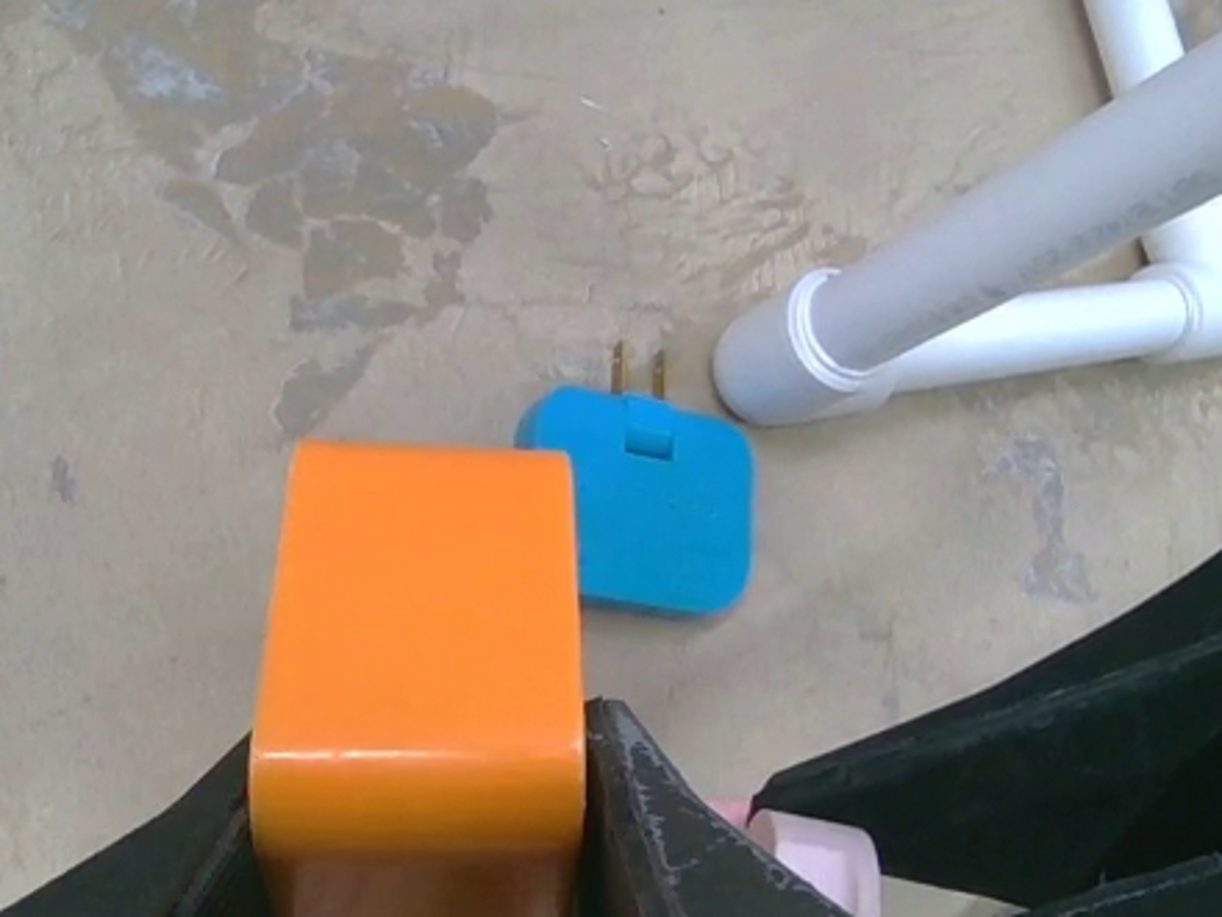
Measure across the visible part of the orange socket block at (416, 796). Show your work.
Real span: about 3.0 cm
Edge pixels: (252, 787), (582, 806)
Apparent span = sqrt((582 - 252)^2 + (806 - 787)^2) = 331 px
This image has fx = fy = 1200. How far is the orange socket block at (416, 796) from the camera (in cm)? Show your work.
Depth = focal length * real span / apparent span = 1200 * 3.0 / 331 = 10.9 cm
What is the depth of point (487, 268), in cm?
32.5
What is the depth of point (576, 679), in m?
0.114
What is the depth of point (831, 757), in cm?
19.1
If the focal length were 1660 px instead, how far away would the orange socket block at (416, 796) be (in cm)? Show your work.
Depth = focal length * real span / apparent span = 1660 * 3.0 / 331 = 15.0 cm
